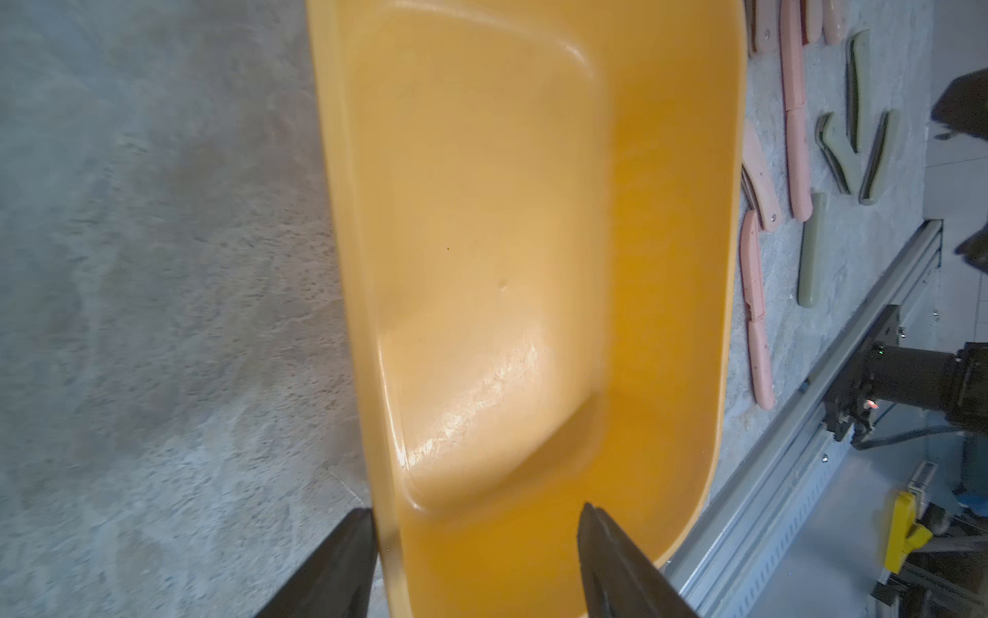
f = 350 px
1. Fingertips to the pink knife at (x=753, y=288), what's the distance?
30.4 centimeters away.
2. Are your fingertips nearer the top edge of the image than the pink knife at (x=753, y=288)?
No.
